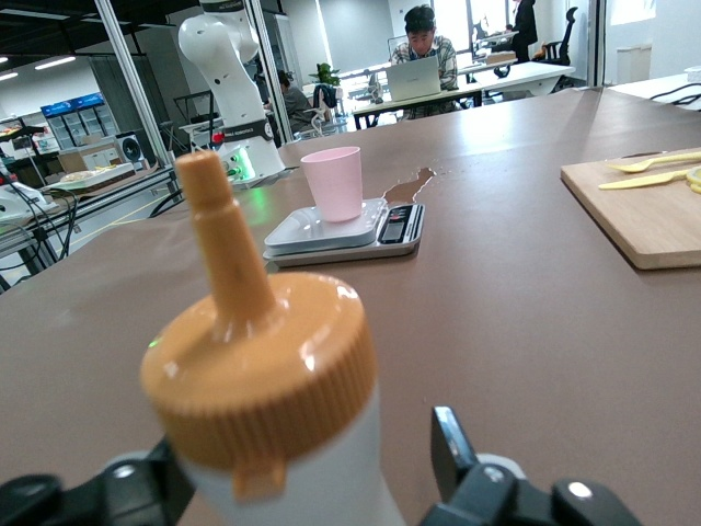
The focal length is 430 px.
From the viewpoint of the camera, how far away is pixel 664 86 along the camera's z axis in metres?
1.213

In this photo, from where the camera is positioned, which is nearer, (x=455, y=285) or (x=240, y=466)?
(x=240, y=466)

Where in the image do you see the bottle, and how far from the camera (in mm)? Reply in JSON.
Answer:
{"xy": [307, 461], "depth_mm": 93}

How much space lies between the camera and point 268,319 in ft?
0.321

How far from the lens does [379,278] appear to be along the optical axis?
0.464 m

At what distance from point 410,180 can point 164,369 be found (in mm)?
769

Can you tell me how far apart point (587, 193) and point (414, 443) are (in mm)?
421

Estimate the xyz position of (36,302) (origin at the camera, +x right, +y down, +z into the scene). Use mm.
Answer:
(-459, 55, 608)

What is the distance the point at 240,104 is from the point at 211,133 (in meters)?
0.194

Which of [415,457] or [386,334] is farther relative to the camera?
[386,334]

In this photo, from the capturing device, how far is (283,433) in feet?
0.285

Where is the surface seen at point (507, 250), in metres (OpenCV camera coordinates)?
(0.170, -0.016, 0.466)

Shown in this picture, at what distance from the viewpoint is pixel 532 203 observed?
0.580 meters

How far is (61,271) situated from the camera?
72.6 centimetres

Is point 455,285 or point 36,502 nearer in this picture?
point 36,502

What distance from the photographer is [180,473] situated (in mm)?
122

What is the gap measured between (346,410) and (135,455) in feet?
0.843

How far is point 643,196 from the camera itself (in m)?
0.481
